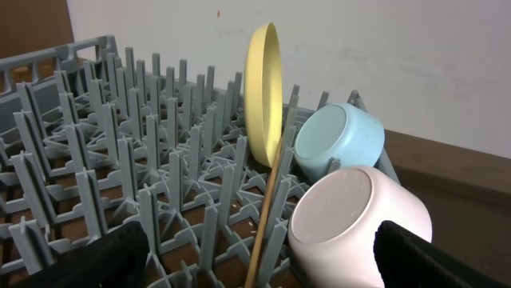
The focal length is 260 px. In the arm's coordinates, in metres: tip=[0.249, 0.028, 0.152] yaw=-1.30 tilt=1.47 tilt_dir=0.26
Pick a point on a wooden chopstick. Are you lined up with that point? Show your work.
Wooden chopstick: at (270, 185)
Spot straight below the gripper: below the image
Error right in the image ≈ 0.036 m
Error up in the image ≈ 0.167 m
Image right, in the arm's axes = (cos(yaw), sin(yaw)) = (cos(-1.30), sin(-1.30)) = (0.267, -0.964)
Image up, in the arm's axes = (-sin(yaw), cos(yaw)) = (0.964, 0.267)
Move = error right × image right + error up × image up = 0.036 × (0.267, -0.964) + 0.167 × (0.964, 0.267) = (0.171, 0.010) m
New position = tip + move = (0.249, 0.028) + (0.171, 0.010) = (0.420, 0.038) m
Length of the move = √(0.171² + 0.010²) = 0.171 m
Lined up (within 0.02 m)? 0.171 ≥ 0.02, so no
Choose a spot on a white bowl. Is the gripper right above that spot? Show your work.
White bowl: at (355, 199)
Spot straight below the gripper: below the image
Error right in the image ≈ 0.086 m
Error up in the image ≈ 0.084 m
Image right, in the arm's axes = (cos(yaw), sin(yaw)) = (cos(-1.30), sin(-1.30)) = (0.267, -0.964)
Image up, in the arm's axes = (-sin(yaw), cos(yaw)) = (0.964, 0.267)
Move = error right × image right + error up × image up = 0.086 × (0.267, -0.964) + 0.084 × (0.964, 0.267) = (0.104, -0.060) m
New position = tip + move = (0.249, 0.028) + (0.104, -0.060) = (0.353, -0.032) m
Length of the move = √(0.104² + (-0.060)²) = 0.120 m
Lined up (within 0.02 m)? 0.120 ≥ 0.02, so no
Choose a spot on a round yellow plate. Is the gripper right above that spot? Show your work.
Round yellow plate: at (258, 121)
Spot straight below the gripper: below the image
Error right in the image ≈ 0.008 m
Error up in the image ≈ 0.174 m
Image right, in the arm's axes = (cos(yaw), sin(yaw)) = (cos(-1.30), sin(-1.30)) = (0.267, -0.964)
Image up, in the arm's axes = (-sin(yaw), cos(yaw)) = (0.964, 0.267)
Move = error right × image right + error up × image up = 0.008 × (0.267, -0.964) + 0.174 × (0.964, 0.267) = (0.170, 0.039) m
New position = tip + move = (0.249, 0.028) + (0.170, 0.039) = (0.419, 0.067) m
Length of the move = √(0.170² + 0.039²) = 0.174 m
Lined up (within 0.02 m)? 0.174 ≥ 0.02, so no
